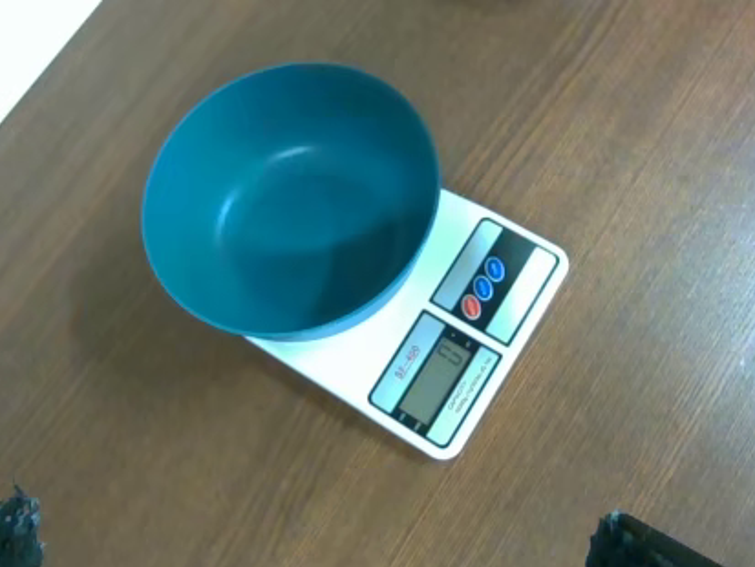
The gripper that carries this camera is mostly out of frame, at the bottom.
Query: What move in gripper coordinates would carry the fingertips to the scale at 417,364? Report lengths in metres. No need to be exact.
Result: Move 0.06 m to the right, 0.11 m down and 0.25 m forward.
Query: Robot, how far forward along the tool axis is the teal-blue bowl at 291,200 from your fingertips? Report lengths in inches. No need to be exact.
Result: It's 13 in.
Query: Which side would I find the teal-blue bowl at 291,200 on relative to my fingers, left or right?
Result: My answer: left.
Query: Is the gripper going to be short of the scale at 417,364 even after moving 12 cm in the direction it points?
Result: yes
